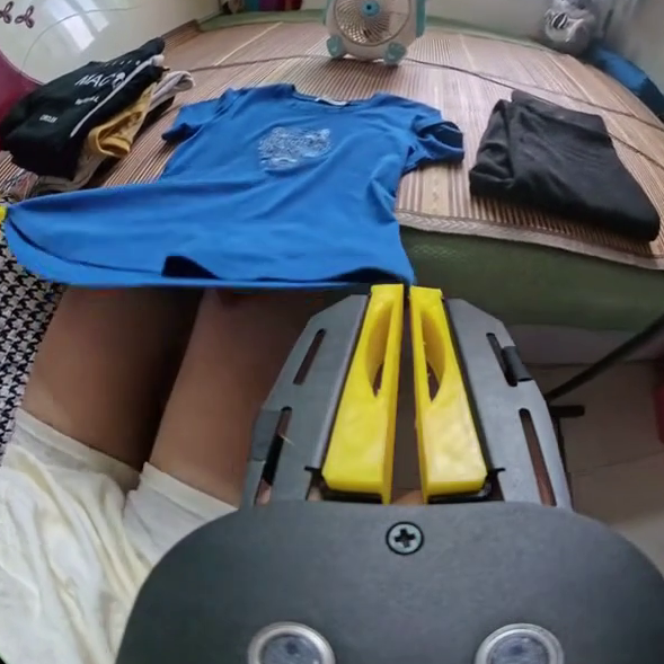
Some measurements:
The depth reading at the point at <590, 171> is 0.405 metres.
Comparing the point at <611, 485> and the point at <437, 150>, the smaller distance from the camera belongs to the point at <437, 150>.
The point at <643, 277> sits 0.360 metres from the camera.
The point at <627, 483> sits 0.630 metres from the camera.
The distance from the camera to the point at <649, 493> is 0.590 metres.
